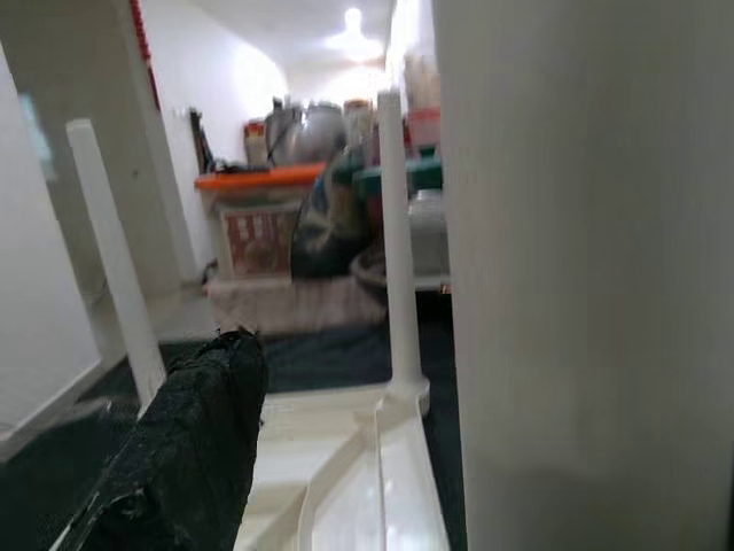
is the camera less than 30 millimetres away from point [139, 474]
No
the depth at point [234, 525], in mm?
Depth: 79 millimetres.
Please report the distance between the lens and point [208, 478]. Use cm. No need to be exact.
Point [208, 478] sits about 7 centimetres away.
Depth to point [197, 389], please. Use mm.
I'd estimate 76 millimetres.
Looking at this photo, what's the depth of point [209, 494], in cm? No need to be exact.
It's 7 centimetres away.
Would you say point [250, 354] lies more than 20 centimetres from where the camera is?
No
